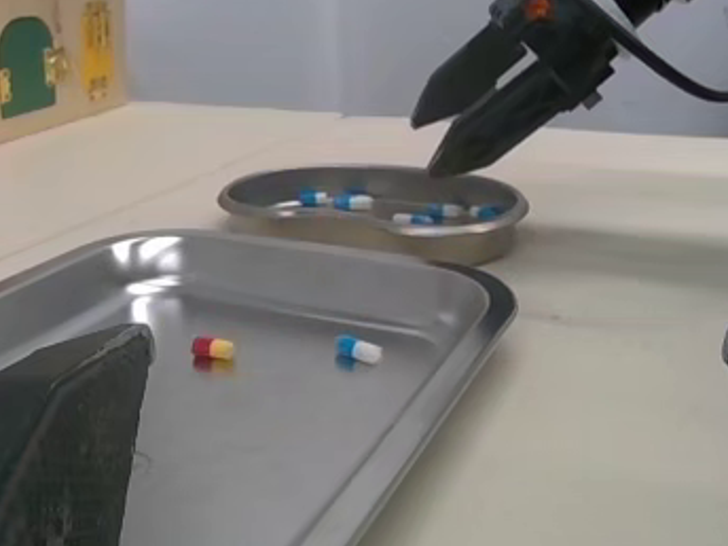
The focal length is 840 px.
* **depth at the spot at (629,41) (millimetres):** 366
* **shallower of the spot at (53,51) and the spot at (87,441):** spot at (87,441)
* **the spot at (487,293) depth from viewpoint (millimetres):** 328
* **the spot at (403,390) ↔ the spot at (87,441) distance (millimetres):** 233
